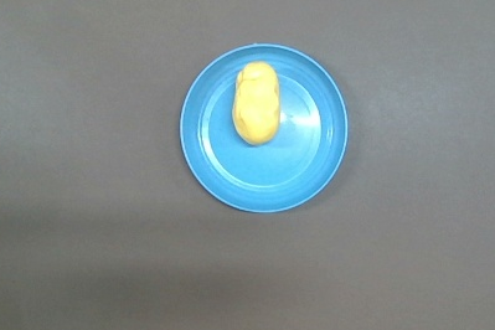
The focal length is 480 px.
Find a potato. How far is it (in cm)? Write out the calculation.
Pixel: (256, 103)
Edge pixels: (256, 62), (256, 144)
Size in pixels = 144 − 62 = 82 px
True size ≈ 9.1 cm
Distance from the camera = focal length × true size ÷ size in pixels = 480 × 9.1 ÷ 82 = 53.3 cm
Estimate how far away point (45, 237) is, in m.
0.607
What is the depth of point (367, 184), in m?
0.590
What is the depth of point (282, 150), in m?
0.584
